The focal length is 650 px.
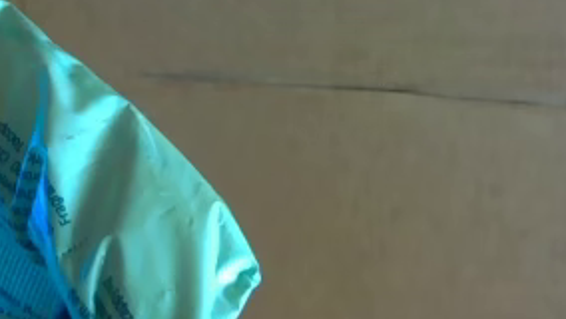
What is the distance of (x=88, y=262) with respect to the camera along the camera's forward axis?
7.4 cm

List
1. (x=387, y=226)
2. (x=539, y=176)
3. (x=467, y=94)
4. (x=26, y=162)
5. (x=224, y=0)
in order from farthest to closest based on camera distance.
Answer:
(x=387, y=226) → (x=539, y=176) → (x=467, y=94) → (x=224, y=0) → (x=26, y=162)

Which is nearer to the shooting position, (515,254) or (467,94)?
(467,94)

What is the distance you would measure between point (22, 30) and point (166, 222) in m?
0.034

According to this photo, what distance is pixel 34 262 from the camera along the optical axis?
85mm

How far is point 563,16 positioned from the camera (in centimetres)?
20.8

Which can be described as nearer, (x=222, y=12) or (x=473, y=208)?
(x=222, y=12)

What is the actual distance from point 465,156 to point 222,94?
0.088 metres

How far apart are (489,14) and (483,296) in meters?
0.138

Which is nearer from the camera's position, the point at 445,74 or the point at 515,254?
the point at 445,74

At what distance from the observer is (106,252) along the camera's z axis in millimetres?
75

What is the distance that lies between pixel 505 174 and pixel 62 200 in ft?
0.673

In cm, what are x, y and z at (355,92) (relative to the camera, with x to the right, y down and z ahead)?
(2.4, -2.3, 23.1)

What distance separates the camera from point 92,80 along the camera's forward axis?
84 millimetres

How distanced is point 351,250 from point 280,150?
62mm

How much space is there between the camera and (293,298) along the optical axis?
314 mm

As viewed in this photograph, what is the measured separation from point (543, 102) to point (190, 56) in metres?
0.115

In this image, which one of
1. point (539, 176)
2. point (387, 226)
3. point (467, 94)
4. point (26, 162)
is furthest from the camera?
point (387, 226)

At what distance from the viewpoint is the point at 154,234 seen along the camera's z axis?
0.078m

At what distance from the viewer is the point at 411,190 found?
261 mm

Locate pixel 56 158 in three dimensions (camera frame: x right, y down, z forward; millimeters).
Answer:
(-28, 0, 78)

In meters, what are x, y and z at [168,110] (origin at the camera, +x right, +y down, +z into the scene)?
(-0.043, -0.018, 0.239)

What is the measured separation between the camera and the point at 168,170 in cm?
8.2
